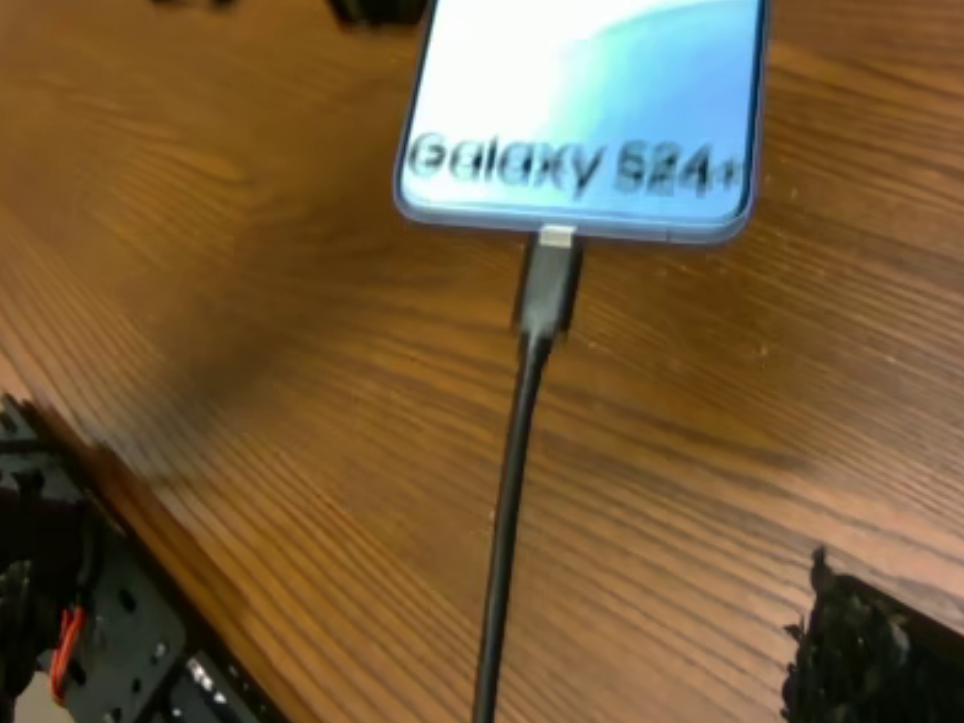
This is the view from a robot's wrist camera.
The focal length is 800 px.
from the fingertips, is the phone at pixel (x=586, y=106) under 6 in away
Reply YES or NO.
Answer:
YES.
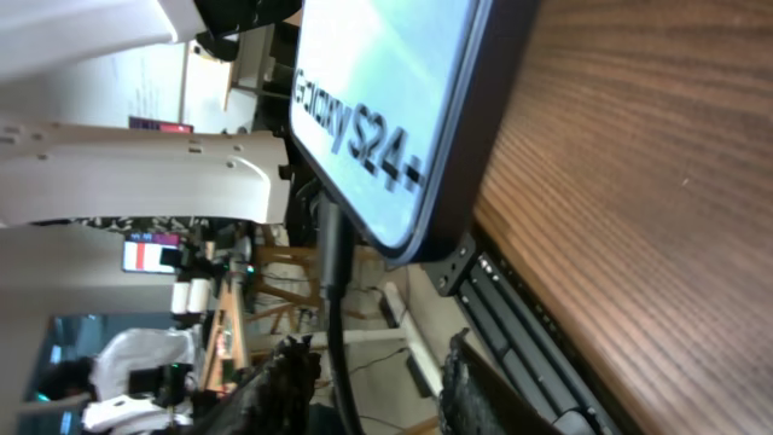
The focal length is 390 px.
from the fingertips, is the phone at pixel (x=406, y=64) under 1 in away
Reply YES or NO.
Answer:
NO.
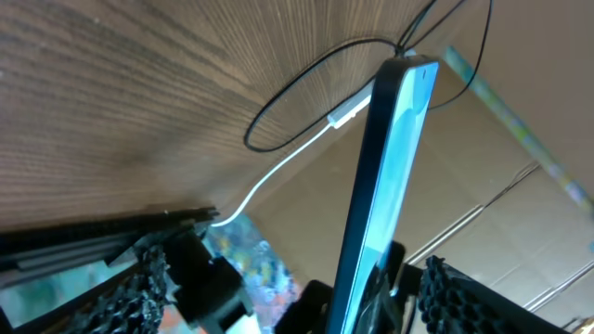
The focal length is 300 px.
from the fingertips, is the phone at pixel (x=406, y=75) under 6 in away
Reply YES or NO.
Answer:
YES.
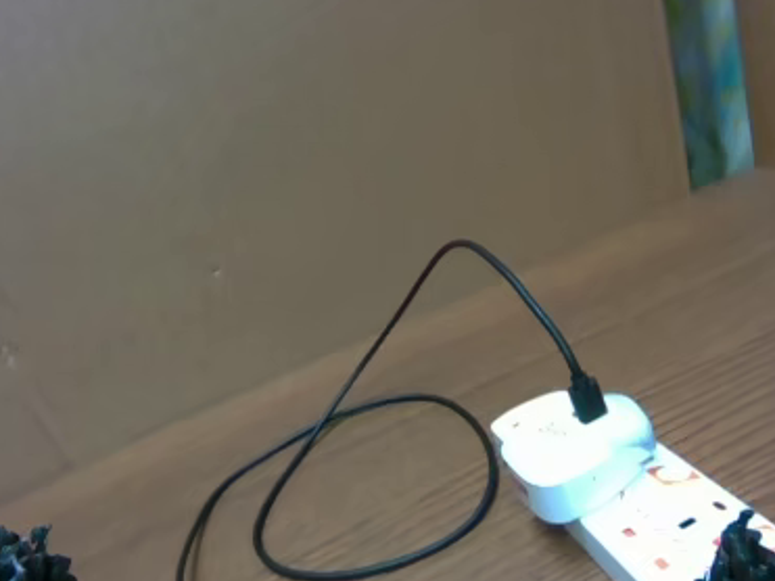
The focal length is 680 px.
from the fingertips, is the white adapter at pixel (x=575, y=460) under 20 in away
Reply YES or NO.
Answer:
YES.
